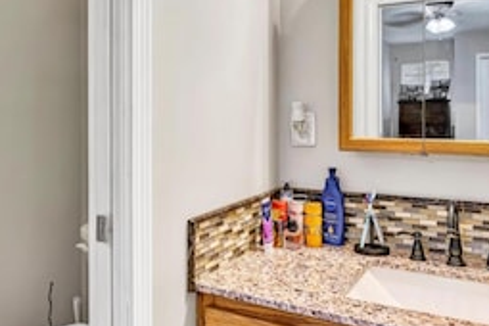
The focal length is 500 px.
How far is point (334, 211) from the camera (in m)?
1.626
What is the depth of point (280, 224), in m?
1.613
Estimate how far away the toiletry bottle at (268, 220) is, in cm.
159.4
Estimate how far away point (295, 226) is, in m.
1.625
